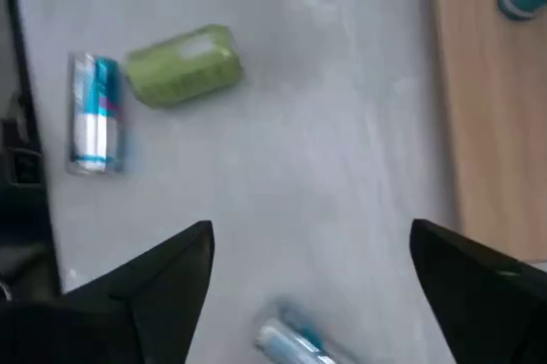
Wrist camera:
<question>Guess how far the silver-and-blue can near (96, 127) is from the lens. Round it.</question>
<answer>37 centimeters</answer>
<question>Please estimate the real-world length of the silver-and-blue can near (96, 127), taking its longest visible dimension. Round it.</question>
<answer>13 centimeters</answer>
